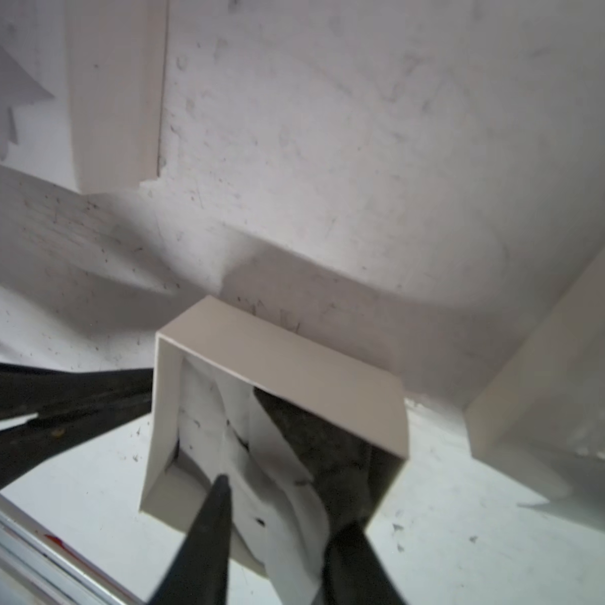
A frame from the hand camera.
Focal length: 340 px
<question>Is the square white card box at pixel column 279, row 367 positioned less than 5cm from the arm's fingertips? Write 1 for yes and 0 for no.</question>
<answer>1</answer>
